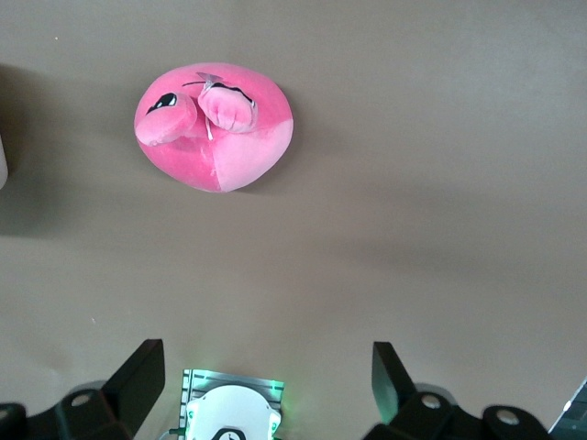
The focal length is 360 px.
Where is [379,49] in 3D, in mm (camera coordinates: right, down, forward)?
(110, -228, 465)

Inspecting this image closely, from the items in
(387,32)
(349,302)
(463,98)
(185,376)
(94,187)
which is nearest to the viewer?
(387,32)

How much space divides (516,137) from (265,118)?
1.228 feet

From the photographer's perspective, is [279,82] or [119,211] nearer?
[279,82]

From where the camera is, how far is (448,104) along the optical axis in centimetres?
49.2

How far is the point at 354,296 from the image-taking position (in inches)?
24.19

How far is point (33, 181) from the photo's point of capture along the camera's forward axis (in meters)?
0.533

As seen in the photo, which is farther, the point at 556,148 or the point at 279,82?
the point at 556,148

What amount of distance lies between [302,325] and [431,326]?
0.235 metres

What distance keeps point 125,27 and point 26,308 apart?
50.6cm

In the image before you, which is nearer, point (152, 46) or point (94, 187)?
point (152, 46)

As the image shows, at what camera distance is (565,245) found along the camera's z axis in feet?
1.896

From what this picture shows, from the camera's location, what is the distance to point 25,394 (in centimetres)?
69.9

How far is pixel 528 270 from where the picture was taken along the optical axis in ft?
1.956

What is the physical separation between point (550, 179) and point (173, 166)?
0.542 meters

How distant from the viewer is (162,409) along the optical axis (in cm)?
71.8

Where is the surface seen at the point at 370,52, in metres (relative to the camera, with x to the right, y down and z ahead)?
(0.098, -0.224, 0.467)

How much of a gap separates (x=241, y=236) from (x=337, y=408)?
1.388 ft

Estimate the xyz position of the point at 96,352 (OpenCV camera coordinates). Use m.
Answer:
(-0.373, 0.246, 0.660)

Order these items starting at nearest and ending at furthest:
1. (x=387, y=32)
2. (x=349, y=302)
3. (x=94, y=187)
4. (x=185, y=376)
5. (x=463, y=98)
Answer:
(x=387, y=32) < (x=463, y=98) < (x=94, y=187) < (x=349, y=302) < (x=185, y=376)

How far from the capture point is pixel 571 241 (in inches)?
22.67

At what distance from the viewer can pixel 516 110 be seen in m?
0.496

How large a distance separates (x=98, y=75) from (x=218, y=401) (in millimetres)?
572
